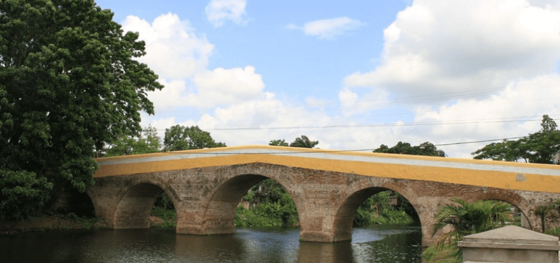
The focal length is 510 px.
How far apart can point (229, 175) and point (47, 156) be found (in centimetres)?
639

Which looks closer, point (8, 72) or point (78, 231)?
point (8, 72)

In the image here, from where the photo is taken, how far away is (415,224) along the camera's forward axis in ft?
116

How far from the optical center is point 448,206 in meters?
9.30

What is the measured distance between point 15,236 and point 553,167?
56.9ft

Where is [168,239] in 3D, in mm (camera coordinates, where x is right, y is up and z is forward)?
(-3981, -3840, 18234)

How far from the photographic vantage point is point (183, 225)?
1989cm

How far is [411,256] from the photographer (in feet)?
47.2

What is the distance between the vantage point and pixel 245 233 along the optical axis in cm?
2209

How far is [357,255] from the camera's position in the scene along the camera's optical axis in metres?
14.4

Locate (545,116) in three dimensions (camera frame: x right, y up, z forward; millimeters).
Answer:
(17559, 999, 33750)

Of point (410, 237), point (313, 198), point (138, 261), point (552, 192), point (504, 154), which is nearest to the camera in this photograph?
point (138, 261)

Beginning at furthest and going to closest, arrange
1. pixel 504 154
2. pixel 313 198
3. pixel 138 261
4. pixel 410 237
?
1. pixel 504 154
2. pixel 410 237
3. pixel 313 198
4. pixel 138 261

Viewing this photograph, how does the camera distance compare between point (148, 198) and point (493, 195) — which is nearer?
point (493, 195)

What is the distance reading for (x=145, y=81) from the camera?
20703 millimetres

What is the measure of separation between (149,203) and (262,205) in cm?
842

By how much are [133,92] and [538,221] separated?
1457 centimetres

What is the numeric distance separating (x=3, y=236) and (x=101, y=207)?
4979 millimetres

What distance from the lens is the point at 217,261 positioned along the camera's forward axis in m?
12.5

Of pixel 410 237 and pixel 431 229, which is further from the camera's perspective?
pixel 410 237

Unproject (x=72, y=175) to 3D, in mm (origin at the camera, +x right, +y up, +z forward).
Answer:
(-7060, -1510, 17344)

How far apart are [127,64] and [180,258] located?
10.2 metres

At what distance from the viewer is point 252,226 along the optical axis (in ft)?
90.0
